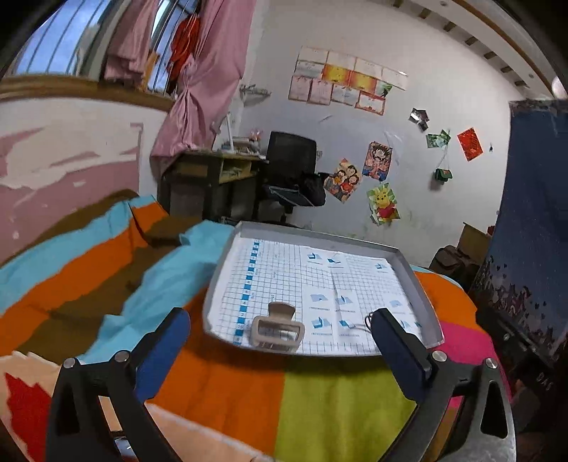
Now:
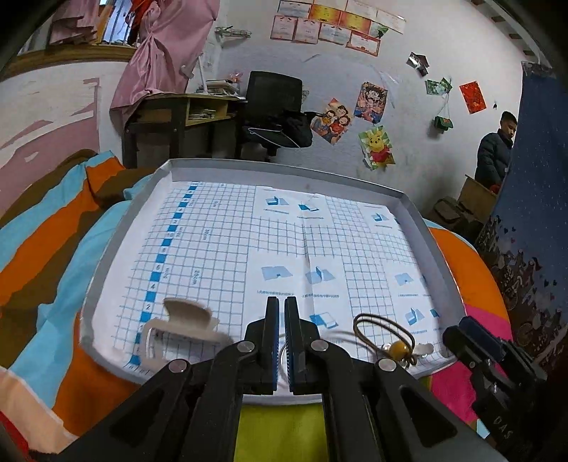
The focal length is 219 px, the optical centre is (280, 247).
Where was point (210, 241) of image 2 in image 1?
[278, 278]
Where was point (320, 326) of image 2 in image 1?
[346, 327]
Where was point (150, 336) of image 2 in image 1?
[258, 324]
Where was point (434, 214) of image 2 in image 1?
[434, 263]
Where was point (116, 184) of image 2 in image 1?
[169, 228]
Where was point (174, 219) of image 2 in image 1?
[250, 263]
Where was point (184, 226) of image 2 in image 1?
[259, 268]
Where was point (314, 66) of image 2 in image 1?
[327, 127]
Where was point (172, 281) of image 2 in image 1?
[257, 300]
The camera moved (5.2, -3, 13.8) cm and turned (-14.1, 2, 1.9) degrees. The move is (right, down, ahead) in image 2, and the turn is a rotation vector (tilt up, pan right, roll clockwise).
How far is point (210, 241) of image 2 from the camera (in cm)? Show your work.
Same point in image 1: (278, 278)
Lens distortion: small
Without the rotation = (278, 278) rotated by (14.1, -2, -1.9) degrees = (270, 224)
Parallax in x = 270 - 210 = 60 px
Pixels from centre = 270 - 280 = -10 px
Depth = (focal length · move right - pixels from centre · move ahead) / parallax = (219 · 5.2 - (-10) · 13.8) / 60 = (1138.8 - (-138)) / 60 = 1276.8 / 60 = 21.3 cm
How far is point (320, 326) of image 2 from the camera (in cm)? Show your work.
Same point in image 1: (346, 327)
Lens distortion: too large to triangulate
Estimated depth ≈ 17.2 cm
